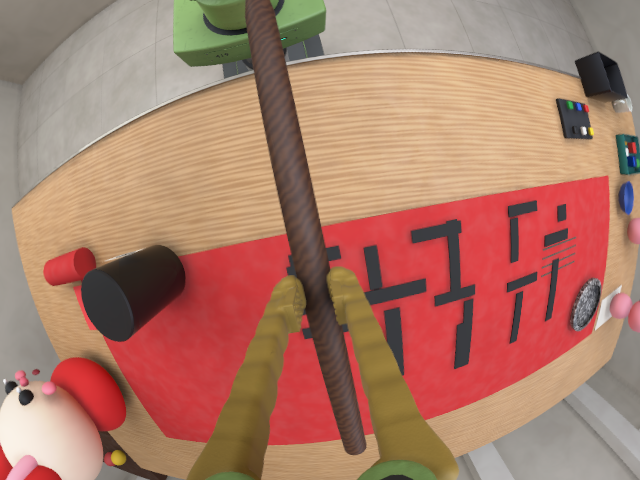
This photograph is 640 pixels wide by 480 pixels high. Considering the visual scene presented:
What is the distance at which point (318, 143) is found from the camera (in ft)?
1.667

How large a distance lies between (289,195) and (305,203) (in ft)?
0.037

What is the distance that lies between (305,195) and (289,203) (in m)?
0.011

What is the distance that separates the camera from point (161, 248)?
1.683 feet

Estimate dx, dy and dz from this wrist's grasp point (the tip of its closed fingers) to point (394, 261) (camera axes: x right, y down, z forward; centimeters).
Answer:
(16.7, 1.4, 38.1)

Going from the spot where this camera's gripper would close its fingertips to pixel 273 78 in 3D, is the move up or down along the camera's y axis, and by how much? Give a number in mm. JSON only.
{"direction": "up", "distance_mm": 140}

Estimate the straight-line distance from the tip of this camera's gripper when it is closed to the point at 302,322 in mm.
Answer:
438

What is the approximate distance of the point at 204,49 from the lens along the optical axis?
0.439 meters

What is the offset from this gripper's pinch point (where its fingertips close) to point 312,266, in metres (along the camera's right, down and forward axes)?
(-0.002, -0.017, -0.006)

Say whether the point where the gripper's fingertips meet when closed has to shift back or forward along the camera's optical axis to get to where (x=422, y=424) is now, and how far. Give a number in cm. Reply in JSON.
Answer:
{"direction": "back", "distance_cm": 12.2}

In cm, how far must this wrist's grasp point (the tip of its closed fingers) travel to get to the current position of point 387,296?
42.9

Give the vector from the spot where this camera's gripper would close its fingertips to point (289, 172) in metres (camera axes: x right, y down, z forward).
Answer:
(-0.016, -0.075, -0.016)

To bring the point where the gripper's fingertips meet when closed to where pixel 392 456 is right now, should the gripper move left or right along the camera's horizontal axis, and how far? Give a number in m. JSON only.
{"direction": "right", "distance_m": 0.019}

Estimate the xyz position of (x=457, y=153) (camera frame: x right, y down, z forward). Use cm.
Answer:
(31.7, -20.0, 51.2)

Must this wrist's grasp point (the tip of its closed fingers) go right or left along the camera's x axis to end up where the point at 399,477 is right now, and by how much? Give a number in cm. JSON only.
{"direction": "right", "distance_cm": 1.8}

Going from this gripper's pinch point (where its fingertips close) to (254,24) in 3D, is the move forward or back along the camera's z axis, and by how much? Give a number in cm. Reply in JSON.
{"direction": "back", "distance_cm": 3.4}

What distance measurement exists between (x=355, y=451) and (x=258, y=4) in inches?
15.93

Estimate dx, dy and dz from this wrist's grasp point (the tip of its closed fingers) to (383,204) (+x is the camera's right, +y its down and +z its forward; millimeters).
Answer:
(138, -109, 364)

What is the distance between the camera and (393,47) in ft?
3.721

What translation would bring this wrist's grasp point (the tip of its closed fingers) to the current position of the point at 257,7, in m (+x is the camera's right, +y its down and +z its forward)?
(-0.044, -0.208, -0.038)
